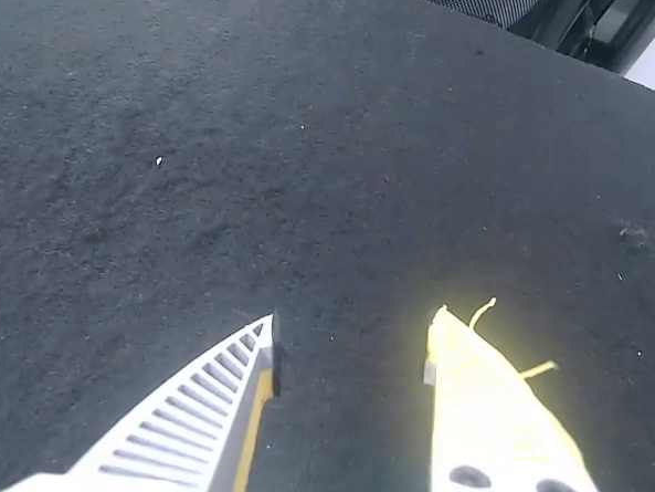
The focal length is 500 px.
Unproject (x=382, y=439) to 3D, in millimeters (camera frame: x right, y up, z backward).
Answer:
(20, -69, -182)

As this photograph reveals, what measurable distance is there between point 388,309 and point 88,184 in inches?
5.43

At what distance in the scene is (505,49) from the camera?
13.35 inches

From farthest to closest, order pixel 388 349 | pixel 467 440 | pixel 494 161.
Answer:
pixel 494 161 → pixel 388 349 → pixel 467 440

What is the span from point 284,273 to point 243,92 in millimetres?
110

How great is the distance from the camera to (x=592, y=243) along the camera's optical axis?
25.8 centimetres

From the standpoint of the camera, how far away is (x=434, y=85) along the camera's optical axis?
30.1 cm

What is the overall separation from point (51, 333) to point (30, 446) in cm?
3.8

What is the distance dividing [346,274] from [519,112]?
0.169 m

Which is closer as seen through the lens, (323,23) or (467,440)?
(467,440)

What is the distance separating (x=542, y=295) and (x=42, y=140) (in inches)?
9.28

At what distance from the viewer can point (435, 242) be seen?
23.6cm

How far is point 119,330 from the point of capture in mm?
184

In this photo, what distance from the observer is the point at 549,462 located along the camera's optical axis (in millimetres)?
80

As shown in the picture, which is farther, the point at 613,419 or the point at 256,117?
the point at 256,117

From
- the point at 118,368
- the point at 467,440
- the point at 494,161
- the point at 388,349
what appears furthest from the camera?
the point at 494,161

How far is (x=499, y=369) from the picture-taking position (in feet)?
0.352

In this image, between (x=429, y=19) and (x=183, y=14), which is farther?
(x=429, y=19)

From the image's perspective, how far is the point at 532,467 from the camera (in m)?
0.079

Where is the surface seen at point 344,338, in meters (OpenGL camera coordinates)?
(0.007, -0.037, -0.199)

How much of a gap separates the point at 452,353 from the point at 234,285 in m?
0.109

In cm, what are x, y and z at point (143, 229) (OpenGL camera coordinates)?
(-7.6, 0.7, -20.8)

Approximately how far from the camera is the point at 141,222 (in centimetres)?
20.9
